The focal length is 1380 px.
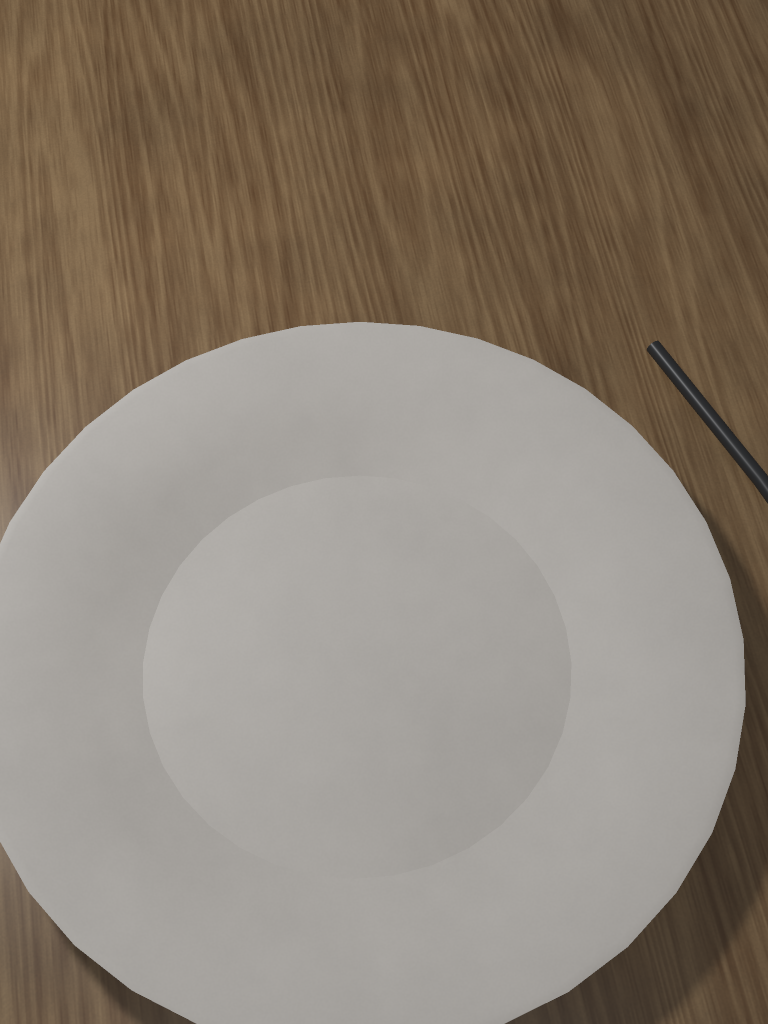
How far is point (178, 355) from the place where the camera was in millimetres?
508

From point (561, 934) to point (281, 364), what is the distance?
213mm

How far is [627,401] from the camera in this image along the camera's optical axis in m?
0.496

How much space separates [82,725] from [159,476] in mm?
90

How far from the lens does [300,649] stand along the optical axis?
449mm

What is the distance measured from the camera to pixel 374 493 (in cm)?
47.5

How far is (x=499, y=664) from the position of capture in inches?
17.54

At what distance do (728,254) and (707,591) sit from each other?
15.5cm

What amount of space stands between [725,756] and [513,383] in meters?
0.146

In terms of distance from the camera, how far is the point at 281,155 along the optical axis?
552 millimetres

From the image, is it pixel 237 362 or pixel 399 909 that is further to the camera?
pixel 237 362

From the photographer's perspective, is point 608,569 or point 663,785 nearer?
point 663,785

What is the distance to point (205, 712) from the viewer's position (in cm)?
43.9

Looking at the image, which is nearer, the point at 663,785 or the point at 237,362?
the point at 663,785

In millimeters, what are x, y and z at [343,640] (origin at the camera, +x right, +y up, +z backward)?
(-13, -42, -450)

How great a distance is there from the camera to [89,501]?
460 millimetres

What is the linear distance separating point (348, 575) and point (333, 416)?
5.9cm

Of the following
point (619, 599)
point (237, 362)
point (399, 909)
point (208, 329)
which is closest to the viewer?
point (399, 909)

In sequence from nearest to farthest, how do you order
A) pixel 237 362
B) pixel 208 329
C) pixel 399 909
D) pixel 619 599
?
pixel 399 909 < pixel 619 599 < pixel 237 362 < pixel 208 329

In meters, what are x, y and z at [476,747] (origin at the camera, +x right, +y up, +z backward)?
(0.029, -0.074, -0.433)

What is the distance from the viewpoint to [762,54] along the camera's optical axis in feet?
1.887

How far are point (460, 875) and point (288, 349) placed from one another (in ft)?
0.620

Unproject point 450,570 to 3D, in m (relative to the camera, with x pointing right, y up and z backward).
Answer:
(0.022, -0.020, -0.461)
